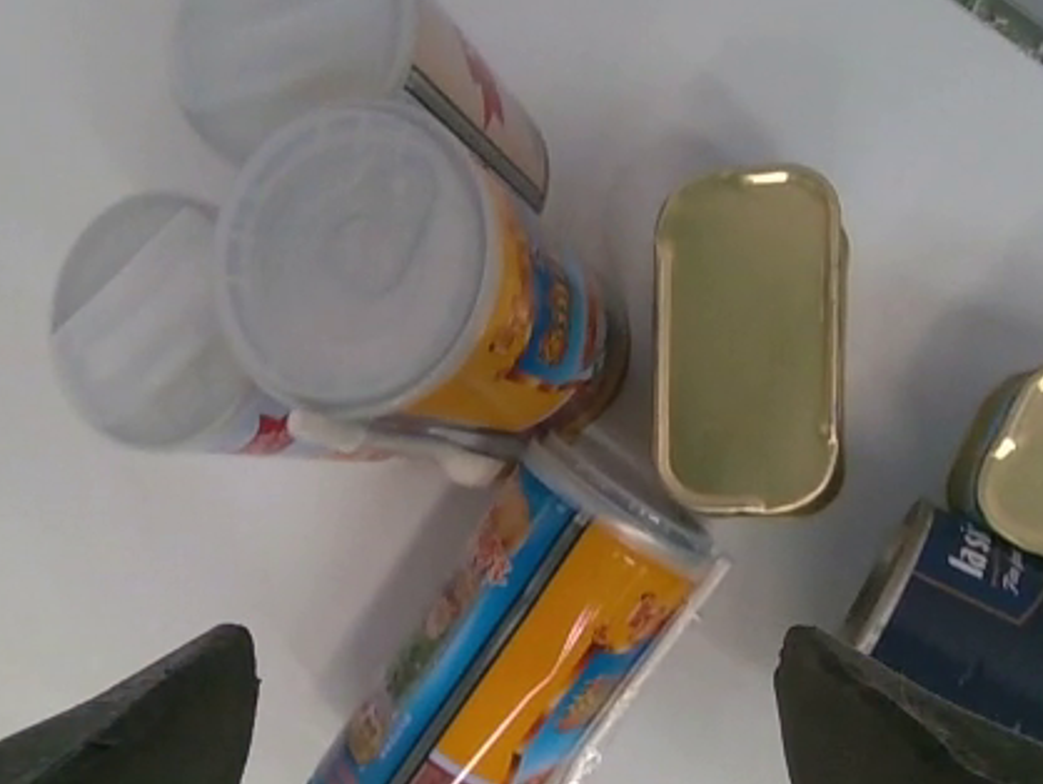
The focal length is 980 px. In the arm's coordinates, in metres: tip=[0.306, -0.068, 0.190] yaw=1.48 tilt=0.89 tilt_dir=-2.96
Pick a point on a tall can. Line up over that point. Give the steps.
Tall can: at (587, 570)
Spot straight below the gripper: (657, 575)
Error right in the picture ≈ -0.018 m
Error up in the picture ≈ 0.001 m
Picture right, in the arm's axes = (cos(yaw), sin(yaw)) = (cos(1.48), sin(1.48)) = (0.091, 0.996)
Picture up, in the arm's axes = (-sin(yaw), cos(yaw)) = (-0.996, 0.091)
Move = error right * picture right + error up * picture up = -0.018 * (0.091, 0.996) + 0.001 * (-0.996, 0.091) = (-0.003, -0.018) m
New position = tip + move = (0.306, -0.068) + (-0.003, -0.018) = (0.303, -0.086) m
Distance to move = sqrt((-0.003)^2 + (-0.018)^2) = 0.018 m
Lined up to begin with (within 0.02 m)? 0.018 < 0.02, so yes
